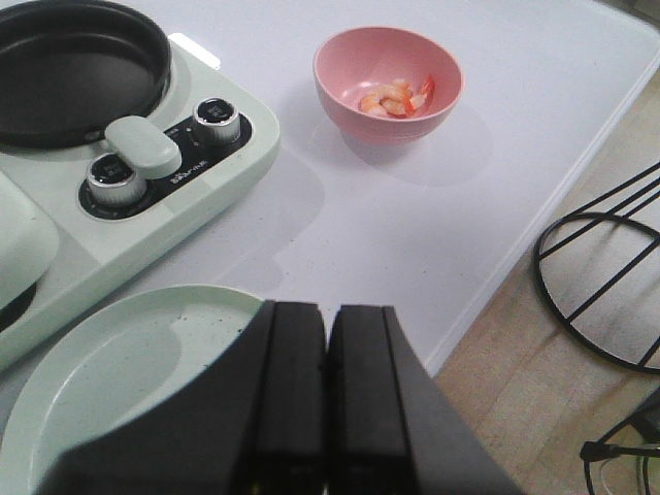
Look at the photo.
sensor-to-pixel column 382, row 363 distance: 91mm.
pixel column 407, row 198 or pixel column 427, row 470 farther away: Pixel column 407, row 198.
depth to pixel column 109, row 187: 317mm.
